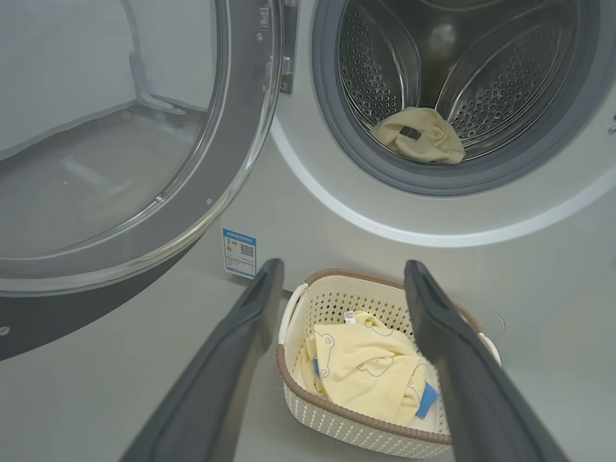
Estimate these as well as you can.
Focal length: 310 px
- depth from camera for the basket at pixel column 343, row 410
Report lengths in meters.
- 0.345 m
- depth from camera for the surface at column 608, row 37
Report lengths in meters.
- 0.276 m
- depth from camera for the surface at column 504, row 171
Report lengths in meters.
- 0.383 m
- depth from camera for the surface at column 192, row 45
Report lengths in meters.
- 0.285 m
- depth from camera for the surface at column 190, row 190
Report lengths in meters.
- 0.303 m
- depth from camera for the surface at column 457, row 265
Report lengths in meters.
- 0.463 m
